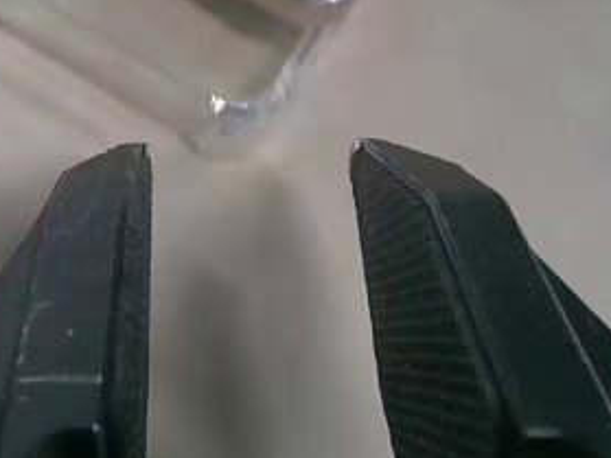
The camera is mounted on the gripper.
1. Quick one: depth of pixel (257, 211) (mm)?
I'd estimate 109mm.
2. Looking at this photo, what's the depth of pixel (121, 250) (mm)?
Looks like 85mm.
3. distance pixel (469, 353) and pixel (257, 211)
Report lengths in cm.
approx 4.6cm
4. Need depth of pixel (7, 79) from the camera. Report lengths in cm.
It's 10.7cm away.
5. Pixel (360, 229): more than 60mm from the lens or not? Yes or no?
Yes
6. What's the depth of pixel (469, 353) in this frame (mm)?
Looks like 69mm.
